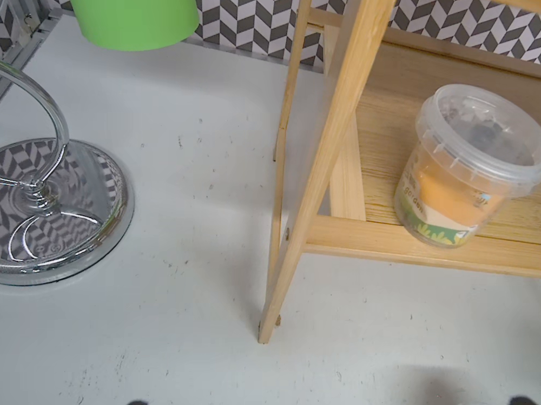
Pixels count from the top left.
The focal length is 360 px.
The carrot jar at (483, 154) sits 0.128 meters from the gripper's fingertips.
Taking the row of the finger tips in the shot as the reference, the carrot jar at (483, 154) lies above it.
